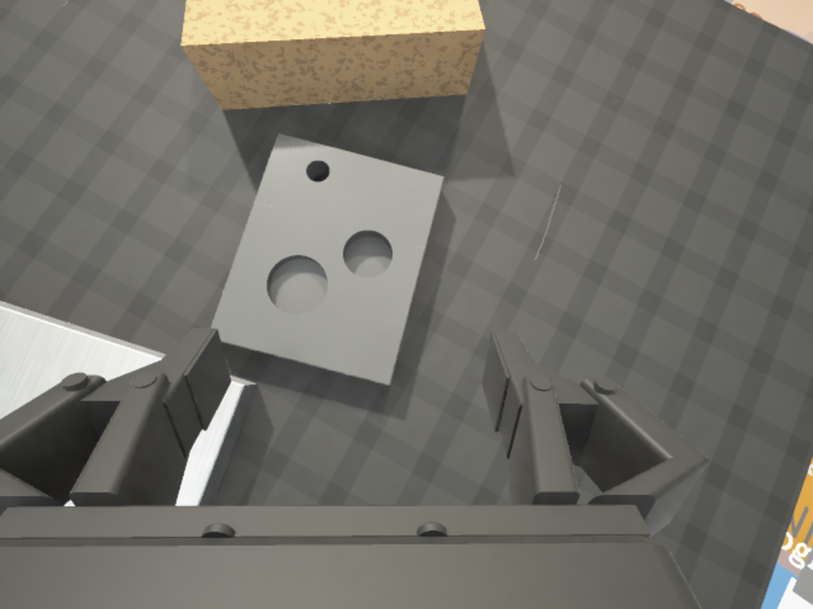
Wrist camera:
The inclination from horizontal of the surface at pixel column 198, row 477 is 1 degree.
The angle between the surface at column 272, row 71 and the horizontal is 90 degrees.
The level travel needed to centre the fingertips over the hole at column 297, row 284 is 4 cm.
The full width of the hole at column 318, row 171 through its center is 1 cm.
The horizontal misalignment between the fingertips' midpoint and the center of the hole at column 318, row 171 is 8 cm.
